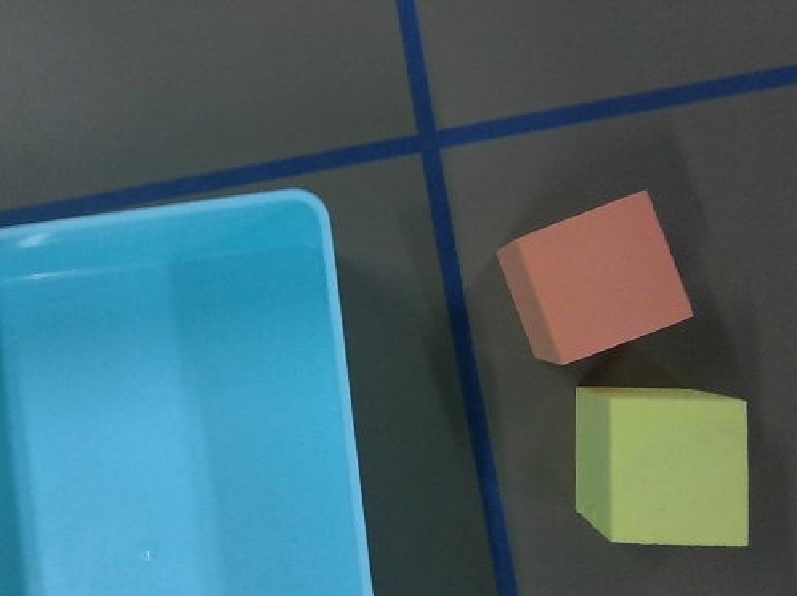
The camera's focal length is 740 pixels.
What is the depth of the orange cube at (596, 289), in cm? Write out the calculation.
Real size: about 6.1 cm
Opposite edges: (570, 218), (617, 344)
Size in pixels = sqrt((617 - 570)^2 + (344 - 218)^2) = 134 px
Depth = focal length * real size / size in pixels = 740 * 6.1 / 134 = 33.7 cm
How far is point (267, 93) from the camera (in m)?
0.41
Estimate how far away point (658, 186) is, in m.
0.39
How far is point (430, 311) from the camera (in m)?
0.40
